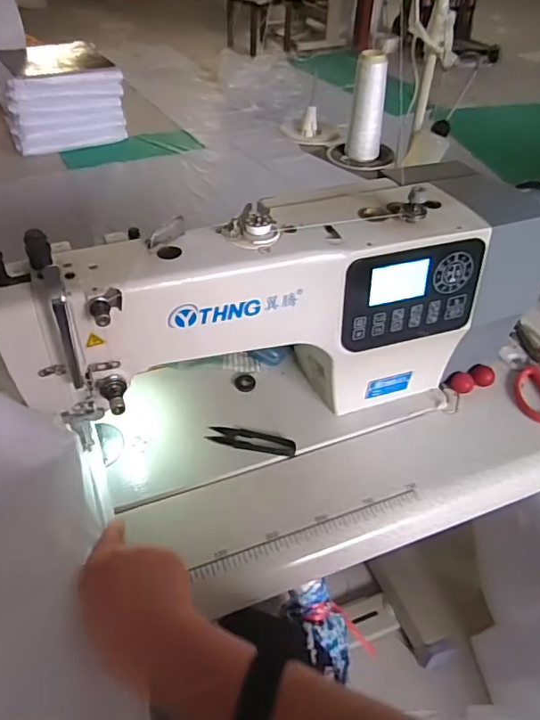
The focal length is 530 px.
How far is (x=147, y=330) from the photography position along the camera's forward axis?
17.72 inches

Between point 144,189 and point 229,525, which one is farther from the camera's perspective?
point 144,189

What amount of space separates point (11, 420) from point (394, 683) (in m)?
1.009

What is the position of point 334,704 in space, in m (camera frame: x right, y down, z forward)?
(0.039, 0.212, 0.353)

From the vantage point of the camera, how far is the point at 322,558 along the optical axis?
20.71 inches

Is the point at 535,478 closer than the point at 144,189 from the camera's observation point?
Yes

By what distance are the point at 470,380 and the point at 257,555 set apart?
13.16 inches

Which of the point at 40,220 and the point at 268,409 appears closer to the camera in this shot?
the point at 268,409

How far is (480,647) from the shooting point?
0.900 metres

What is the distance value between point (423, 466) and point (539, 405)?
0.182 meters

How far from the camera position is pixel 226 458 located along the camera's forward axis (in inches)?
22.89

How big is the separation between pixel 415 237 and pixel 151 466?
354mm

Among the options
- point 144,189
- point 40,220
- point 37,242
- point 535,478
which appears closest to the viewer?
point 37,242

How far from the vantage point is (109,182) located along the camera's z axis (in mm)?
2604

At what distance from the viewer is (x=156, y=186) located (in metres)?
2.558

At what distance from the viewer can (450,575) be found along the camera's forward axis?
1260mm

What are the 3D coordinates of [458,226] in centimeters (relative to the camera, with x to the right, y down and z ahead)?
(18.3, -13.1, 51.8)

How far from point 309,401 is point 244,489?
146mm

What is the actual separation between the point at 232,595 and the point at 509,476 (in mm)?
315

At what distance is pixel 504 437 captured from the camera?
2.050ft

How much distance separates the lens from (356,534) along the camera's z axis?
1.762 feet

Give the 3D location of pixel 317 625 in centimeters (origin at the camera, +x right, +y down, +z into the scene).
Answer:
(5.8, 32.6, 69.5)

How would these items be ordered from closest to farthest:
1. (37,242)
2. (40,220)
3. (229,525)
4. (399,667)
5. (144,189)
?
(37,242)
(229,525)
(399,667)
(40,220)
(144,189)
